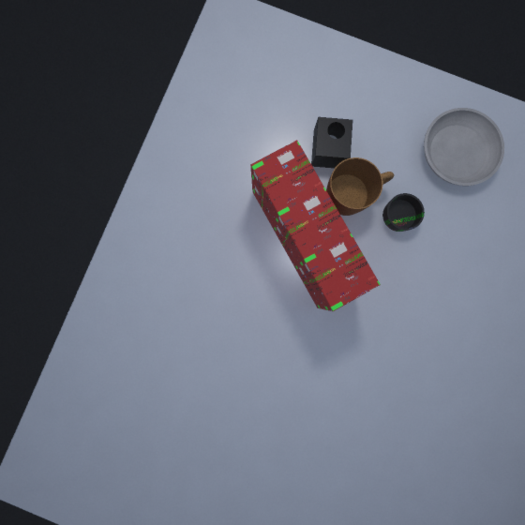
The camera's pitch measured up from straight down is 5°.
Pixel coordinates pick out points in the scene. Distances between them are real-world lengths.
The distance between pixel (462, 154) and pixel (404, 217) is 145 millimetres.
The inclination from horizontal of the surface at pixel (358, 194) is 0°.
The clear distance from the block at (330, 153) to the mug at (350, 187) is 7 millimetres.
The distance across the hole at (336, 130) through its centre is 27 millimetres.
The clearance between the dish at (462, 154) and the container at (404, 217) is 52 millimetres.
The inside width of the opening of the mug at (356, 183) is 73 millimetres.
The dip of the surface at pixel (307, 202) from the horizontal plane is 0°.
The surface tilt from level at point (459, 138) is 0°.
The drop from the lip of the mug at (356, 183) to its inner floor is 62 millimetres.
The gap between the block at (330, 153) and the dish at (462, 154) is 120 millimetres.
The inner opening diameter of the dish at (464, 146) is 119 millimetres.
